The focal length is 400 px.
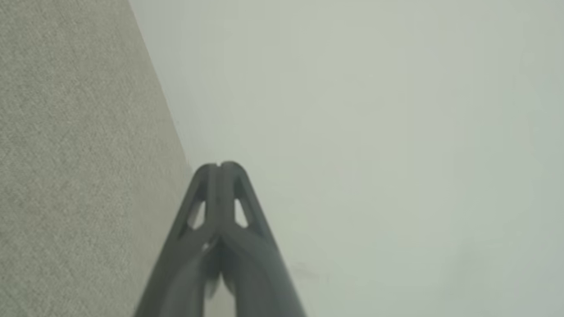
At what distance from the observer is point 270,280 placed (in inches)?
2.81

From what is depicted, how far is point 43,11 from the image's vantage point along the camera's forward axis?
0.757 feet

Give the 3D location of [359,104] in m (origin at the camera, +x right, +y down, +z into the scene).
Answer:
(0.133, -0.095, 0.718)

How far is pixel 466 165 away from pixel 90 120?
741mm

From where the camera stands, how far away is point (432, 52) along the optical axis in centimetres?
67.5

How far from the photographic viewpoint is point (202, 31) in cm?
61.5

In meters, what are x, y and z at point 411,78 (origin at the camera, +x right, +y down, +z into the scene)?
(0.216, -0.136, 0.699)

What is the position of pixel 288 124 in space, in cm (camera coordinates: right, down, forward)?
(0.9, -6.1, 72.8)

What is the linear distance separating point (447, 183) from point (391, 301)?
0.384 meters

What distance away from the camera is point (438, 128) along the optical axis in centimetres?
76.4

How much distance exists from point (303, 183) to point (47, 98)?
622mm

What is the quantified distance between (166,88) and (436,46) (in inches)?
17.61

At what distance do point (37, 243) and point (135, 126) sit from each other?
0.159 m

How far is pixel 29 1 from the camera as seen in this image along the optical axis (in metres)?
0.217

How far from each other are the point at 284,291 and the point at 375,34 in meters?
0.632

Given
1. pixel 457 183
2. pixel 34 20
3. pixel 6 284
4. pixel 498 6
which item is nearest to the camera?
pixel 6 284

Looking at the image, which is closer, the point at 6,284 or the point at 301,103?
the point at 6,284

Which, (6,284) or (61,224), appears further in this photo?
(61,224)

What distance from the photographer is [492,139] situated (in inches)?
31.12

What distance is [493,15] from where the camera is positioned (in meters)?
0.645

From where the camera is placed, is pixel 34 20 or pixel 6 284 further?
pixel 34 20

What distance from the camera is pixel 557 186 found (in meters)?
0.873

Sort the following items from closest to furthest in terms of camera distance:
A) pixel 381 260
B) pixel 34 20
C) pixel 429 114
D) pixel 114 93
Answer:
pixel 34 20 → pixel 114 93 → pixel 429 114 → pixel 381 260
